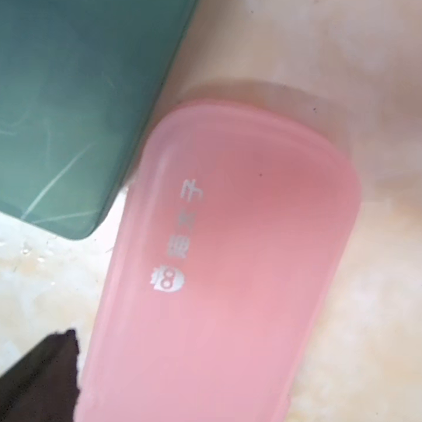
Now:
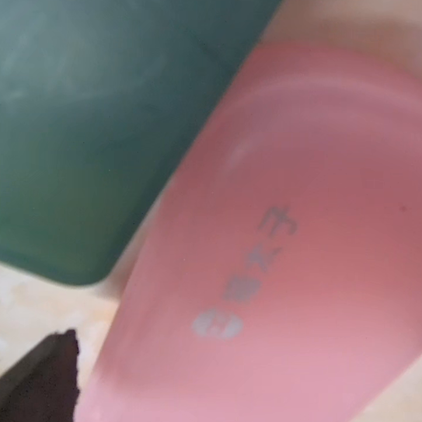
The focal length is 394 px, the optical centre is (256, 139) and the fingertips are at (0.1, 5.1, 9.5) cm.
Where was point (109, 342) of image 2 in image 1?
[98, 317]
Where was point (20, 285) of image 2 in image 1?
[39, 296]
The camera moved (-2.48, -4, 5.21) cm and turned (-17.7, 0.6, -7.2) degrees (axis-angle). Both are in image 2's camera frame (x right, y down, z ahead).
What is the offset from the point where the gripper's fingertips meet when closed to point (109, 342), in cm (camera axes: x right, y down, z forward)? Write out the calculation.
Same point in image 1: (98, 317)
Lens distortion: small
Corrected for the turn = (98, 317) rotated by (17.7, -0.6, 7.2) degrees = (93, 166)
Shift in y = 166 - 342 = -176 px
Pixels from centre = 166 - 139 = 27 px
Depth = (focal length * move down - pixels from centre * move ahead) / shift = (394 * (-4) - 27 * 5.21) / (-176) = (-1576 - 140.67) / (-176) = -1716.67 / (-176) = 9.8 cm
Right of the camera ~ -3.7 cm
Down from the camera ~ 4.7 cm
Offset = (right, down, depth) - fingertips = (-3.7, 4.7, 9.8) - (0.1, 5.1, 9.5) = (-3.8, -0.4, 0.3) cm
Between the fingers? maybe
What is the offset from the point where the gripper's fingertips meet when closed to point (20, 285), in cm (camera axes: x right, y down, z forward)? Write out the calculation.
Same point in image 1: (39, 296)
Lens distortion: small
Corrected for the turn = (39, 296) rotated by (17.7, -0.6, 7.2) degrees = (37, 141)
Shift in y = 141 - 285 = -144 px
Pixels from centre = 141 - 139 = 2 px
Depth = (focal length * move down - pixels from centre * move ahead) / shift = (394 * (-4) - 2 * 5.21) / (-144) = (-1576 - 10.42) / (-144) = -1586.42 / (-144) = 11.0 cm
Right of the camera ~ -6.6 cm
Down from the camera ~ 3.8 cm
Offset = (right, down, depth) - fingertips = (-6.6, 3.8, 11.0) - (0.1, 5.1, 9.5) = (-6.7, -1.3, 1.5) cm
Between the fingers? no
